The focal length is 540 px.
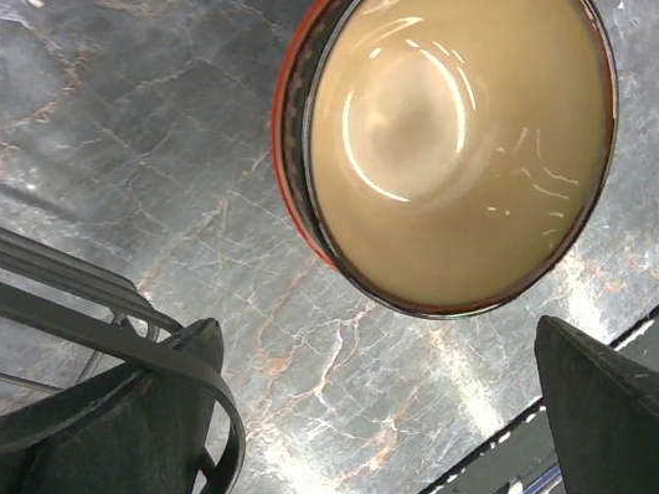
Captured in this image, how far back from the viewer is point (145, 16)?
0.19 meters

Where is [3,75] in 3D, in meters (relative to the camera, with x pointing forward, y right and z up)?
(0.183, -0.103, 0.054)

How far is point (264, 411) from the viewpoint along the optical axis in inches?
10.18

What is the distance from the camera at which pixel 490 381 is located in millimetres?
303

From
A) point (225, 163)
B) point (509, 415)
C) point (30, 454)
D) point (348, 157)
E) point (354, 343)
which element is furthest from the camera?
point (509, 415)

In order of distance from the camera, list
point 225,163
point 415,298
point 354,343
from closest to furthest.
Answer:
1. point 415,298
2. point 225,163
3. point 354,343

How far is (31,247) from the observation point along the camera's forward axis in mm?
202

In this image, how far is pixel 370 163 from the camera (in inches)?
7.79

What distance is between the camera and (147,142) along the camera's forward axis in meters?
0.20

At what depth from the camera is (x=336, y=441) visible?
280 millimetres

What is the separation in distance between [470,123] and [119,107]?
0.13 m

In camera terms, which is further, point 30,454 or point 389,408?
point 389,408

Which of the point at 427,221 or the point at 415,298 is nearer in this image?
the point at 415,298

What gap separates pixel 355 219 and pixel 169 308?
0.10m

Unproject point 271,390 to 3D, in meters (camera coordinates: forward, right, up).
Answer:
(0.256, -0.027, -0.068)

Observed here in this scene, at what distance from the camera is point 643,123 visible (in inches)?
10.86

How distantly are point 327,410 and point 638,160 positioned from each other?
21.8 centimetres

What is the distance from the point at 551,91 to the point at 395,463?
0.713 ft

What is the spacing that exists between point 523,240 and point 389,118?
6.6cm

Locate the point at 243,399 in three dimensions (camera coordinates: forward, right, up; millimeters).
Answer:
(253, -39, -71)

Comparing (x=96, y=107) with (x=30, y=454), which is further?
(x=96, y=107)

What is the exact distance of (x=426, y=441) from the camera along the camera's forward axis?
0.991 ft

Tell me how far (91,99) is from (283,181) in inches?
3.30
